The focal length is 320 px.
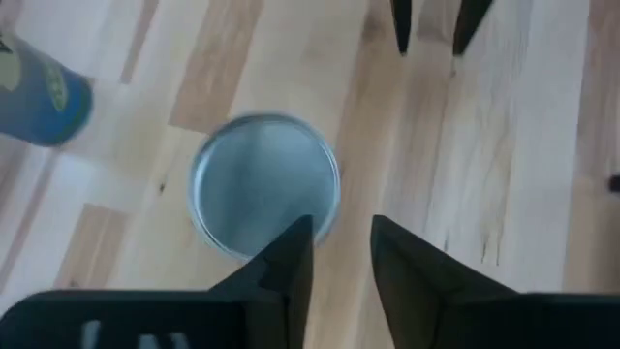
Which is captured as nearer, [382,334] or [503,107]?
[382,334]

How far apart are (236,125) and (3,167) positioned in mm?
241

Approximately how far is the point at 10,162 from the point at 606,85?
476 mm

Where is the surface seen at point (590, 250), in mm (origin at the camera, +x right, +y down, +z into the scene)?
(195, 52, 219)

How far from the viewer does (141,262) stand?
0.231 m

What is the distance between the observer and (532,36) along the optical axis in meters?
0.253

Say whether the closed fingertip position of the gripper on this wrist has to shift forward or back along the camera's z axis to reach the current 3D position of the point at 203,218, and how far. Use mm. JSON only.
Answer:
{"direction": "forward", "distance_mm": 25}

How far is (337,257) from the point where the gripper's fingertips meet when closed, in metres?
0.123

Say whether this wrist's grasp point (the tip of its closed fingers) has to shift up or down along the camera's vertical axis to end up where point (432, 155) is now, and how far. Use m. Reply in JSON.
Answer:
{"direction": "up", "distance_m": 0.035}

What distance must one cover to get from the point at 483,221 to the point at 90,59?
34.3 centimetres

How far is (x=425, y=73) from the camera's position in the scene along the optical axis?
0.251 m

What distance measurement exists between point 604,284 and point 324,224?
0.219 meters

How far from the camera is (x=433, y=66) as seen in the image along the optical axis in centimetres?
25.1

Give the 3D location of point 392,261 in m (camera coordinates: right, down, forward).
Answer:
(0.021, 0.022, 0.082)

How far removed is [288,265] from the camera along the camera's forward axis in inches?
2.73

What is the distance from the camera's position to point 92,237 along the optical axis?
0.236 metres

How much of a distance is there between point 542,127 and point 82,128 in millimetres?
362

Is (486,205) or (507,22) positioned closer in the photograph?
(486,205)

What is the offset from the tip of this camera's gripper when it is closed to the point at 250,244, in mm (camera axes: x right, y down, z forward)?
(-37, 10, 24)

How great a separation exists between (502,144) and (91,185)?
0.318m

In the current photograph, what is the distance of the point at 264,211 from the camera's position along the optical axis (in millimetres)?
135

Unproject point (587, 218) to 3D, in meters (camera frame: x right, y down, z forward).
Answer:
(0.197, 0.030, 0.223)

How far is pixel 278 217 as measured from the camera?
13.5 centimetres

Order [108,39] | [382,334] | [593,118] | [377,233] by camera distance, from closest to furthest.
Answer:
[377,233]
[382,334]
[593,118]
[108,39]

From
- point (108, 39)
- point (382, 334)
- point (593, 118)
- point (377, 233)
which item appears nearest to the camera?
point (377, 233)

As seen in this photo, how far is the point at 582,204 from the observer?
0.226m

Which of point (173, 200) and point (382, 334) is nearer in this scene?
point (382, 334)
